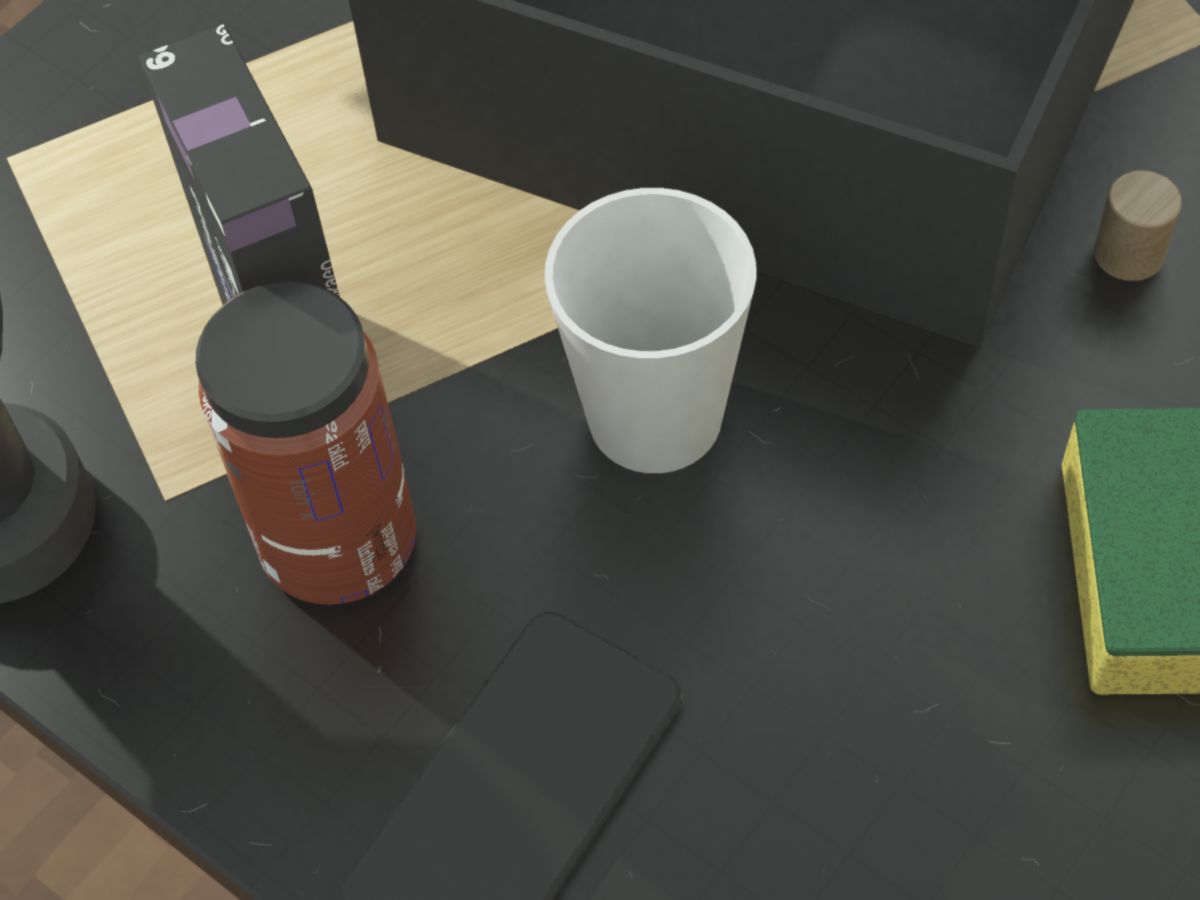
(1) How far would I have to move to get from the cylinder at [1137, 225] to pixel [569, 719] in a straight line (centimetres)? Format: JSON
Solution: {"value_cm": 32.4}
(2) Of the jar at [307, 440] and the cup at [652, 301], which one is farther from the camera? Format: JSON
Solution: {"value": "cup"}
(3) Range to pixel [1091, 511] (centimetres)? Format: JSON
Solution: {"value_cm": 79.9}
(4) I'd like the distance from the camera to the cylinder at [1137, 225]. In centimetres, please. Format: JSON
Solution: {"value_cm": 87.4}
